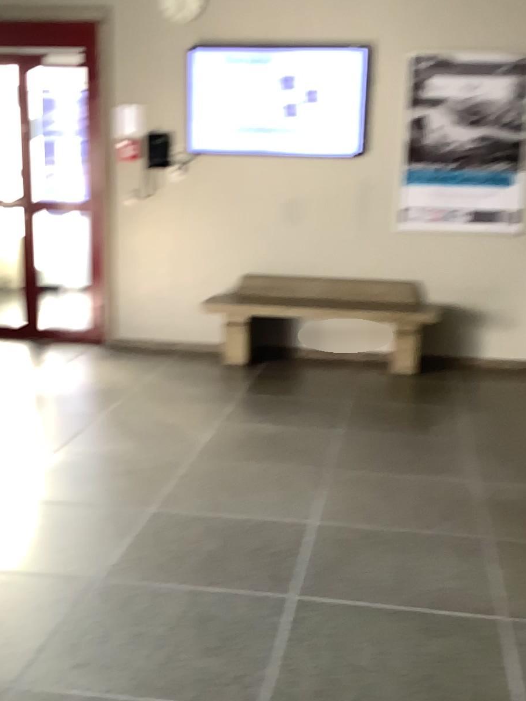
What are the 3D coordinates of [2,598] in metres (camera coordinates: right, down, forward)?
(-0.86, 0.81, 2.98)

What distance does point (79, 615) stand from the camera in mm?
2873

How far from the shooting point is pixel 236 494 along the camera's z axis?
3.94m

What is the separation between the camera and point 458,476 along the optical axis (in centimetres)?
427

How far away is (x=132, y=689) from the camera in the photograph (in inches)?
97.3

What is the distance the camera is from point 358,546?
3.46 m

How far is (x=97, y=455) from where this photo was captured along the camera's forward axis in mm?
4428

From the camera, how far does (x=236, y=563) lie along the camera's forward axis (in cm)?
327

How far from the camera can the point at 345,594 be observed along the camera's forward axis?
3065 millimetres

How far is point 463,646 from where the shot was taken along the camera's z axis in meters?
2.74
